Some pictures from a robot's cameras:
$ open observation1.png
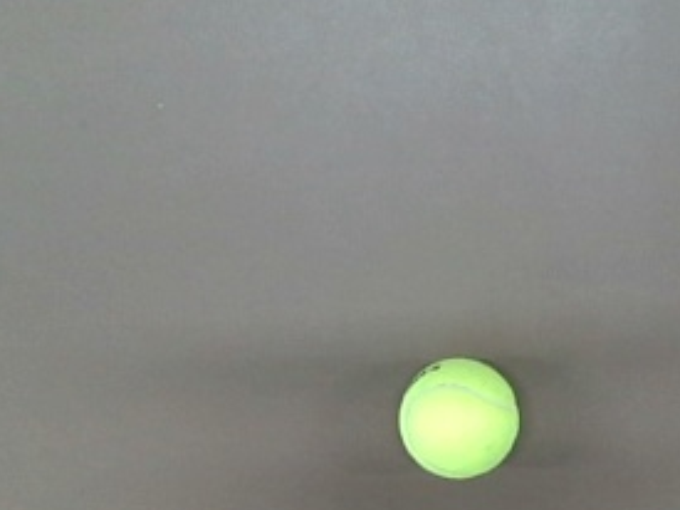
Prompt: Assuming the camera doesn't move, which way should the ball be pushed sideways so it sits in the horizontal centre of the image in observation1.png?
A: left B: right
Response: A

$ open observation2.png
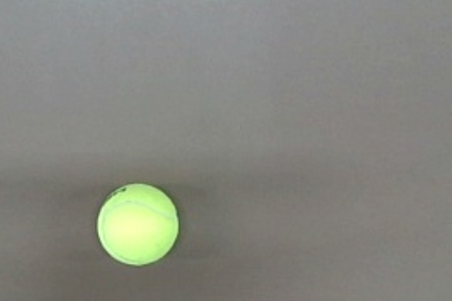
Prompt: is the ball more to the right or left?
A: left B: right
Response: A

